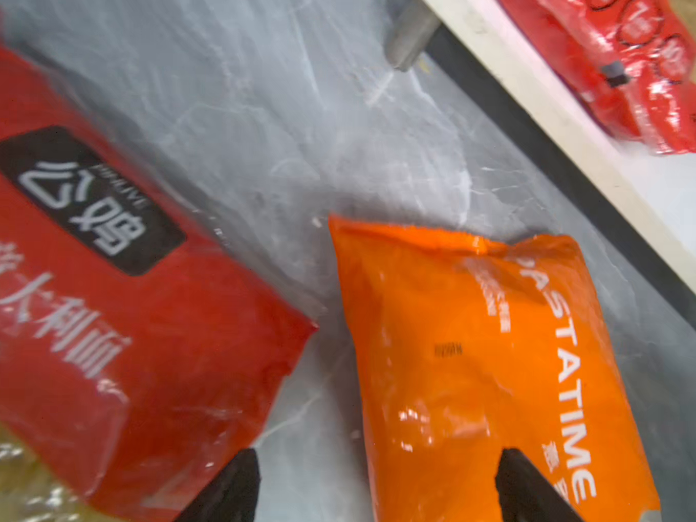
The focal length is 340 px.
Operator: Check: the spot at x=639, y=472 nearer than 15 inches to camera? Yes or no?
Robot: yes
Operator: Which one is closer to the lens, the spot at x=365, y=307 or the spot at x=316, y=91, in this image?
Robot: the spot at x=365, y=307
Operator: Camera distance of the spot at x=156, y=337?
Robot: 4.4 inches
Operator: is the spot at x=192, y=497 more distant from the lens than the spot at x=361, y=32
Yes or no?
Robot: no
Operator: i need the depth for the spot at x=594, y=365
Robot: 6.5 inches
Operator: How far is the spot at x=594, y=365 located from the spot at x=365, y=307?
Robot: 5.0 inches
Operator: If you stretched a string from the spot at x=192, y=497 straight to the spot at x=316, y=91, how long would it be?
Robot: 7.5 inches
